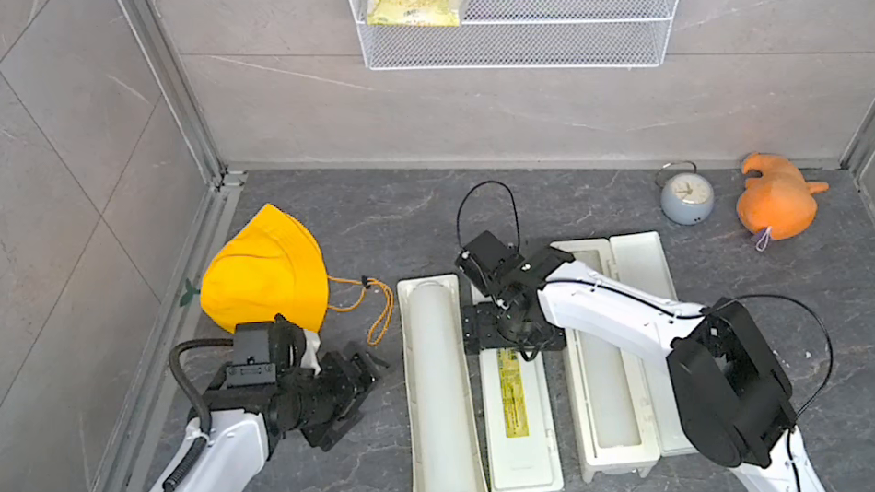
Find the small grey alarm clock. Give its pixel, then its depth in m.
(686, 196), 1.132 m
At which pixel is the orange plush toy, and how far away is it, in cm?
(779, 201), 107.7 cm
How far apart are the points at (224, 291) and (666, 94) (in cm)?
79.3
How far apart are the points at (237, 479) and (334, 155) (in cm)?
78.2
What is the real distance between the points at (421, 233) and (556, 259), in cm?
43.0
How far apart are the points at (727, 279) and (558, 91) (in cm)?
41.7
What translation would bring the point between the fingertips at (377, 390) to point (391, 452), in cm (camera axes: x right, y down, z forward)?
1.6, 8.8, 1.8
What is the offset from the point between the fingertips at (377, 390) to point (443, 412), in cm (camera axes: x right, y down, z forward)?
8.7, 2.8, -0.5
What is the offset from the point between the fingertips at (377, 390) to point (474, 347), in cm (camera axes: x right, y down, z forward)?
12.7, -4.9, 3.5
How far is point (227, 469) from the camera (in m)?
0.538
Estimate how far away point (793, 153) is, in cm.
125.2
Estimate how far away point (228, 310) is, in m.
1.022
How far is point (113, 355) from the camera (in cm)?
94.6
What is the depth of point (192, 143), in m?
1.194
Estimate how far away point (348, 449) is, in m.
0.903
